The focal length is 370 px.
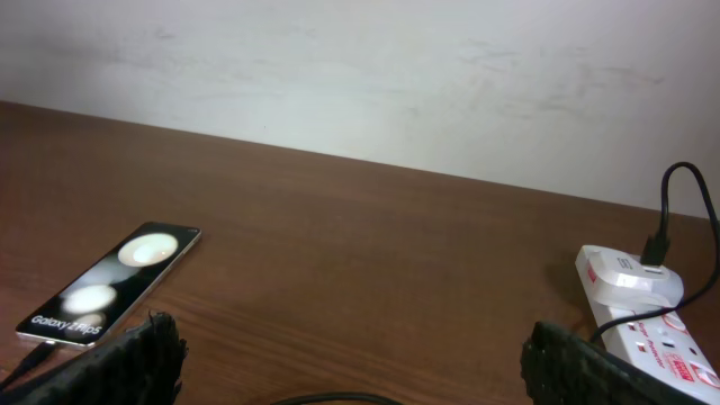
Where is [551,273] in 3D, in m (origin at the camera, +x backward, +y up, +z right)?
(-0.406, -0.081, 0.218)

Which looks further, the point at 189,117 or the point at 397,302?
the point at 189,117

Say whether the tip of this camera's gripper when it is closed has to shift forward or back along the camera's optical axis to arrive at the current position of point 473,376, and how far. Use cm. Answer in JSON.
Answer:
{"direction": "forward", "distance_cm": 19.0}

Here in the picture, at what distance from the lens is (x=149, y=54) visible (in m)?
0.667

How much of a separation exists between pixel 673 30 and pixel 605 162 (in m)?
0.183

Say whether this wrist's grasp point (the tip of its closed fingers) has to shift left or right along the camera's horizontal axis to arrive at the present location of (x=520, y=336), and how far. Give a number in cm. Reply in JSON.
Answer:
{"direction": "right", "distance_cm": 14.6}

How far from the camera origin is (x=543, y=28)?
0.492 m

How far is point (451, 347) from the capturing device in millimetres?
308

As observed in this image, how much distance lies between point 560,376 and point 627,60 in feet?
1.836

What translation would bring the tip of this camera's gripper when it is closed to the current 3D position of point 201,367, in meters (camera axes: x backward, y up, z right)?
(-0.180, -0.091, -0.117)

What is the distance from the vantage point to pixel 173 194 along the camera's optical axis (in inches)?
19.78

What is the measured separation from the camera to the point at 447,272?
1.297ft

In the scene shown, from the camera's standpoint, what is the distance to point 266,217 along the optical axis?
466 mm

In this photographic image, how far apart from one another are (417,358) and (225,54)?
22.71 inches

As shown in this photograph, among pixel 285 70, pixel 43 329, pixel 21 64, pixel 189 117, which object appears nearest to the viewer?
pixel 43 329

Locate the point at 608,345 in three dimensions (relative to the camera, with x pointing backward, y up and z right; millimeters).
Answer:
(-313, -125, 217)

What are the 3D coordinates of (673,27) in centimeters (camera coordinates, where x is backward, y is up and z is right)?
(-45.5, 21.8, 39.8)

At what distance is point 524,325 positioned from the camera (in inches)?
13.21

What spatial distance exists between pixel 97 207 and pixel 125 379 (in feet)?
1.574

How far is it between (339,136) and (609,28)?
0.415 m

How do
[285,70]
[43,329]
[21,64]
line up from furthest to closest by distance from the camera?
[21,64] → [285,70] → [43,329]

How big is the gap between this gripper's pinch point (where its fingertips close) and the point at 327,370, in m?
0.210

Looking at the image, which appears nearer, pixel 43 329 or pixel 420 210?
pixel 43 329

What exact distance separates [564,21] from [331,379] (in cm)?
52.0

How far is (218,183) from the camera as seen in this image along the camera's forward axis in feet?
1.768

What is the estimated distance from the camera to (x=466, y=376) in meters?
0.285

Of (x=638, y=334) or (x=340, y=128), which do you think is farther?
(x=340, y=128)
